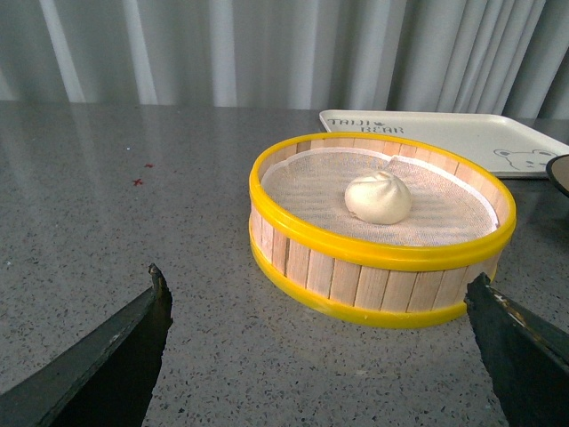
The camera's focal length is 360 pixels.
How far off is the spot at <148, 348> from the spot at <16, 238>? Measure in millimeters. 308 mm
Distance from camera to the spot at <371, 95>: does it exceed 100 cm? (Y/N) N
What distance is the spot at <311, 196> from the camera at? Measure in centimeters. 34.2 cm
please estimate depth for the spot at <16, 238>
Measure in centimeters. 31.3 cm
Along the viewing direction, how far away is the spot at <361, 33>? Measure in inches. 26.0 in
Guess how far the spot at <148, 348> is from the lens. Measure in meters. 0.084 m
